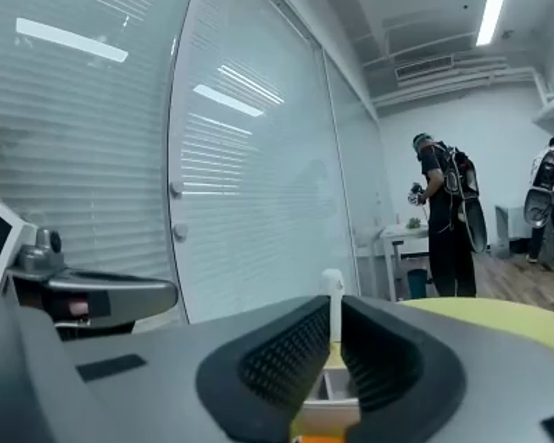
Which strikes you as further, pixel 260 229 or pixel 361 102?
pixel 361 102

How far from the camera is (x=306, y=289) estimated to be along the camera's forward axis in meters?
0.89

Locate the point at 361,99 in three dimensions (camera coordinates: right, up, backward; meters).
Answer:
(0.933, 1.428, -2.052)

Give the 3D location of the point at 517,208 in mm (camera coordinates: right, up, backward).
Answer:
(2996, 60, -1575)

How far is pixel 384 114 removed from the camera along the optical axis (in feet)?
9.27

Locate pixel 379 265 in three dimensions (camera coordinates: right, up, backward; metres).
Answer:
(0.989, -0.461, -1.906)

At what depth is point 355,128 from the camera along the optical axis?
1.73 metres

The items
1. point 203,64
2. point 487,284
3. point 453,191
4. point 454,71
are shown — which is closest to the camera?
point 203,64

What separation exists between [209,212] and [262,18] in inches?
36.71

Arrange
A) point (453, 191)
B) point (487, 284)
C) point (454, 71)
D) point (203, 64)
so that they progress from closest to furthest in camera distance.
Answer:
point (203, 64), point (453, 191), point (487, 284), point (454, 71)

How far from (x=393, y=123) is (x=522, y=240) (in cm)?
262.1

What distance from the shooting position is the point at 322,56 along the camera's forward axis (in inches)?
49.11

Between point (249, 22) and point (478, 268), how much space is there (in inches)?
123.96

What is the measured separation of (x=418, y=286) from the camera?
66.16 inches

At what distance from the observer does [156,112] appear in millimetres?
450

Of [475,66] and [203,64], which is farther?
[475,66]

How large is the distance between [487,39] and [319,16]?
197.2cm

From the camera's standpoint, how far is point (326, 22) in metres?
1.36

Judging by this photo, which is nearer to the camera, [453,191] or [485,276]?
[453,191]

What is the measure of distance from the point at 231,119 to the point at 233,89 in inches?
4.41

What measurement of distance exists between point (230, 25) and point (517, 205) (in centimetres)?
368.8

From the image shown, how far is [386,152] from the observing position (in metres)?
2.88

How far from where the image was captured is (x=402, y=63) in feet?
6.94
